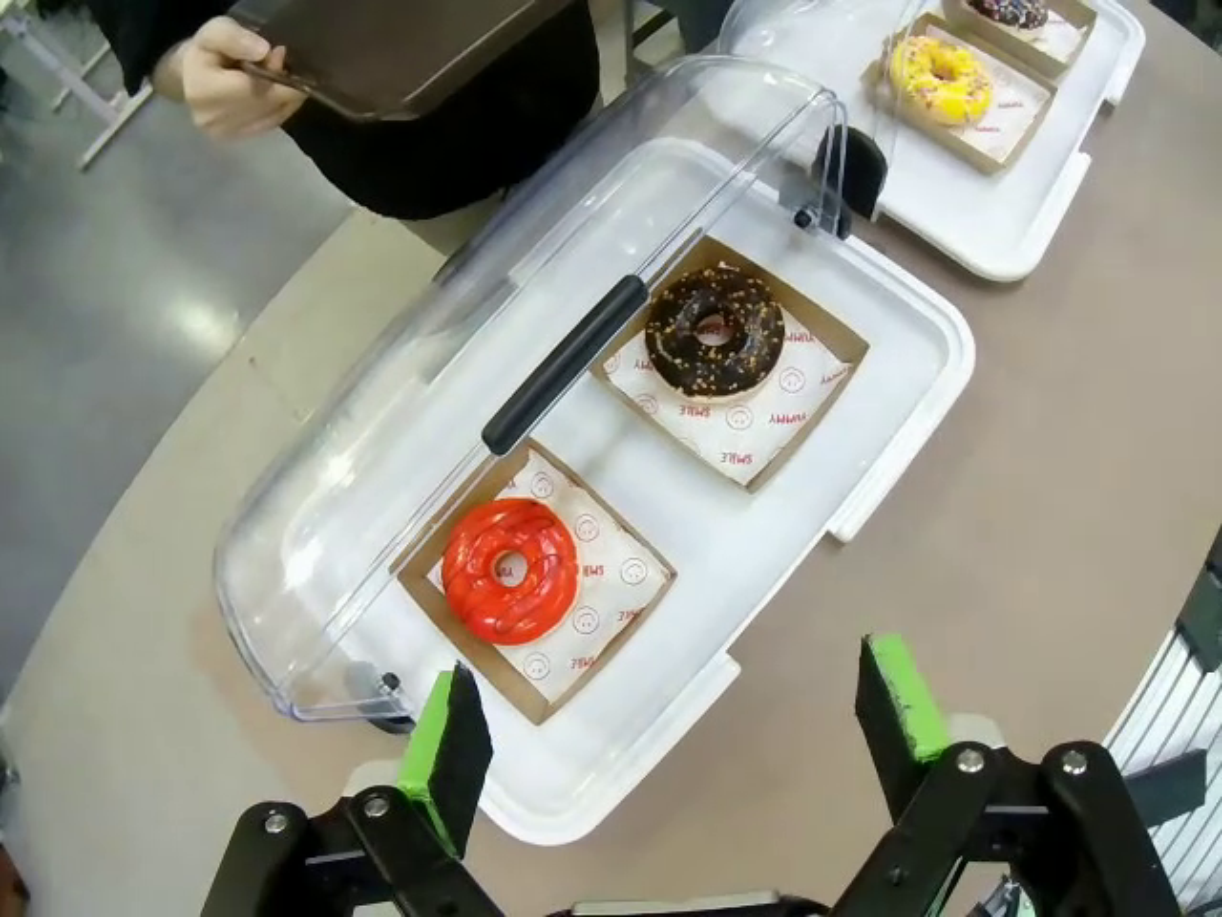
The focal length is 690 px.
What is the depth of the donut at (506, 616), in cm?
44.3
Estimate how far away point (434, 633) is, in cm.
44.9
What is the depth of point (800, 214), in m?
0.44
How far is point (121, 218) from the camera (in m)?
1.96
